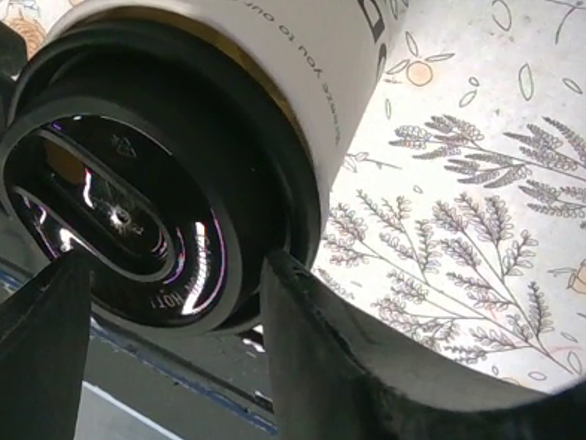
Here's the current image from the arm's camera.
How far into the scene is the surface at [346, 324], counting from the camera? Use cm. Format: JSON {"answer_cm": 9.9}
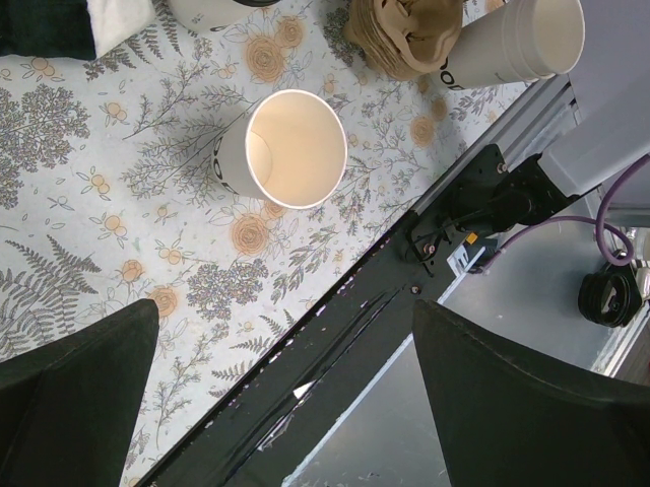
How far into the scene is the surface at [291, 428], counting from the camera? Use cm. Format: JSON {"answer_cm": 46.9}
